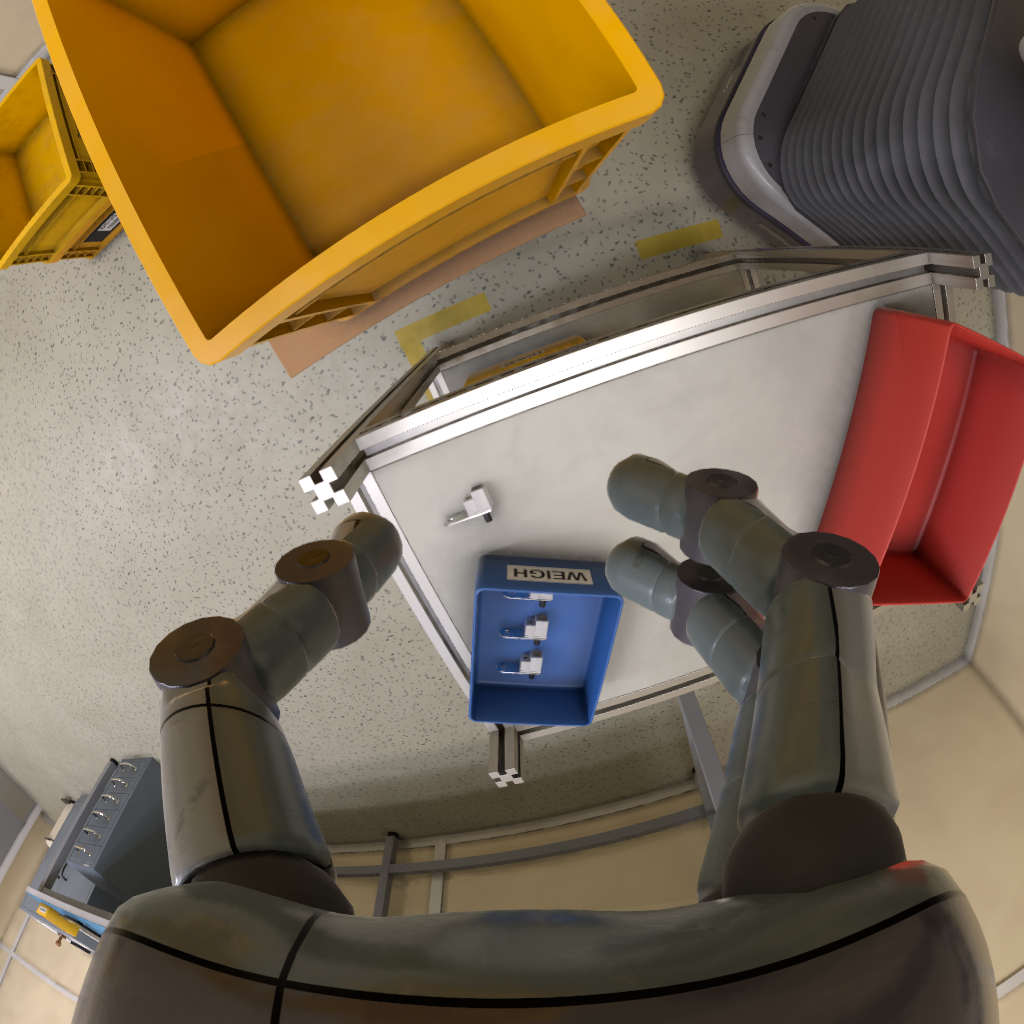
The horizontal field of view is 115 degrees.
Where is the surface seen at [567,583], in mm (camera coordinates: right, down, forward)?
(45, 58, 407)

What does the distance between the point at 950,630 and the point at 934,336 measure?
71.99 inches

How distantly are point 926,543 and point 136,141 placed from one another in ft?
2.605

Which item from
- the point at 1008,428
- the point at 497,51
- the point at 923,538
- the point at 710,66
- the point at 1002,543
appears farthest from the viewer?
the point at 1002,543

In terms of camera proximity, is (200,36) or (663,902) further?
(663,902)

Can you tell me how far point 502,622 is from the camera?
0.473 meters

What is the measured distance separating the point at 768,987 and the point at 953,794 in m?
2.015

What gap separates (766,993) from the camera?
0.061ft

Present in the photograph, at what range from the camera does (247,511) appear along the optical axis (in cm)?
115.5

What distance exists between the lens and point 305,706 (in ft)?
4.773

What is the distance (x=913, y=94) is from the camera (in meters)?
0.294

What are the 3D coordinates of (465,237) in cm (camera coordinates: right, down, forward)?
(-4.6, -27.1, 45.3)

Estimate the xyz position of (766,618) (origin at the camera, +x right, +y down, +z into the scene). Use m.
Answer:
(0.039, 0.017, 0.071)

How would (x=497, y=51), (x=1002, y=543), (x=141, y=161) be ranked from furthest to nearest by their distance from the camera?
(x=1002, y=543) → (x=497, y=51) → (x=141, y=161)

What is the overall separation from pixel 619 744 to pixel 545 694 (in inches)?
47.99

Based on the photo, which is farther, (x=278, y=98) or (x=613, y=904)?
(x=613, y=904)

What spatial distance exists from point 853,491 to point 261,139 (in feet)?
2.238

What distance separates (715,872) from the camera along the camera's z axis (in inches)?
2.07

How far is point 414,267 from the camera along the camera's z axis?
0.465m

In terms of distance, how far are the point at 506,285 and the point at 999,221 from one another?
84.2 centimetres

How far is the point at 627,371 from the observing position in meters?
0.374

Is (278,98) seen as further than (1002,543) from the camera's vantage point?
No

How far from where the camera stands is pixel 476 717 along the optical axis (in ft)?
1.525
